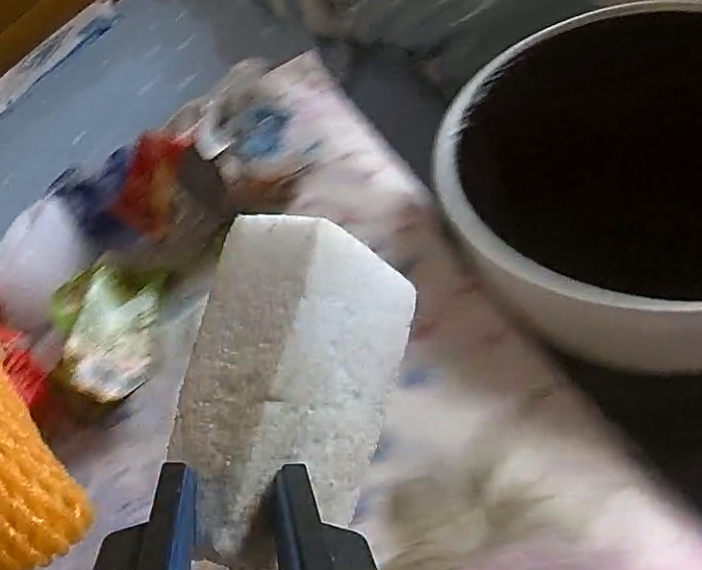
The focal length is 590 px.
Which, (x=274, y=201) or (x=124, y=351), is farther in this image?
(x=274, y=201)

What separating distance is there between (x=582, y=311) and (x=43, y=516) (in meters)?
0.17

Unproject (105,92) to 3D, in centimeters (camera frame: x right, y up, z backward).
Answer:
(-47.6, 39.8, -107.5)

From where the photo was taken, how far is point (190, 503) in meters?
0.10

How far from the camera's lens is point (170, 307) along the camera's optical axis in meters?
0.30

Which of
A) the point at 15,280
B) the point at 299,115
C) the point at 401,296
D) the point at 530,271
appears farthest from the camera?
the point at 299,115

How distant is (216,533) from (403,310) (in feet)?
0.22

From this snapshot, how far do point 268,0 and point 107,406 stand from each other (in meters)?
0.74

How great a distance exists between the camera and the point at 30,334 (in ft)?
1.11

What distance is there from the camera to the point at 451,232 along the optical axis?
25.1 centimetres

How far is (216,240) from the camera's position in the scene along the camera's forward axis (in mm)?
318

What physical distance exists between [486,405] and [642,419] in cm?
5.4

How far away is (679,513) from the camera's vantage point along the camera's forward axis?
138mm

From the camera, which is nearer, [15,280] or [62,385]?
[62,385]

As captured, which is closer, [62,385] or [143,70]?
[62,385]

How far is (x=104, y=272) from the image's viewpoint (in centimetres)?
30.6

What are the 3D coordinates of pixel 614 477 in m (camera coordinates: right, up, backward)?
(0.075, -0.050, -0.146)

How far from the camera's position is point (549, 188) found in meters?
0.30

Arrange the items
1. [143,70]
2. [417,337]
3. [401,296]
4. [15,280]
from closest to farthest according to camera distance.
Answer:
[401,296]
[417,337]
[15,280]
[143,70]

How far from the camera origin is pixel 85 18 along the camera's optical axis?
183.0 cm

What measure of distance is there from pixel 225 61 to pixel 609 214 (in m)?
0.67

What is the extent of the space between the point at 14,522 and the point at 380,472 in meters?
0.11

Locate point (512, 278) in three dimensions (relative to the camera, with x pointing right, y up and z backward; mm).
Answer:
(52, 3, -186)
